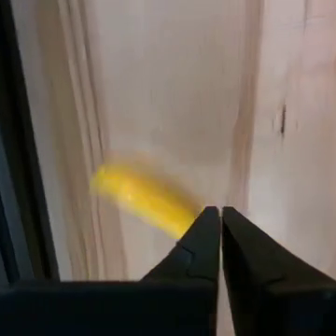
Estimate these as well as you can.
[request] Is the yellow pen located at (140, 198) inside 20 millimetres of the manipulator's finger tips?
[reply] No.
